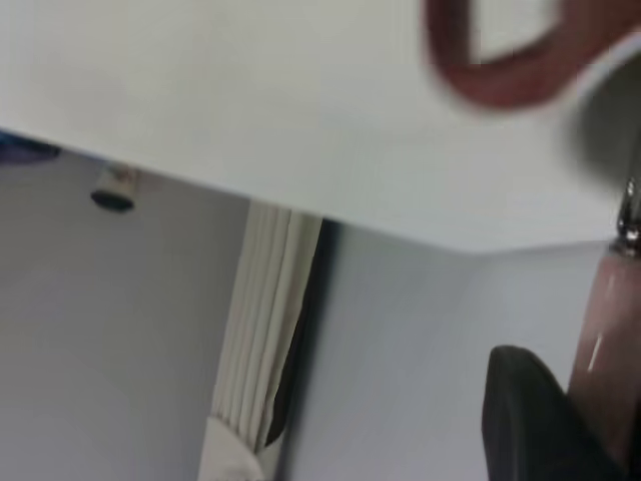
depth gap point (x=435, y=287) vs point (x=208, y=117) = 0.34 m.
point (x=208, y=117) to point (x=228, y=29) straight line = 0.13 m.
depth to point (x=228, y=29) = 0.30 m.
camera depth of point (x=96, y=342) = 1.27 m.
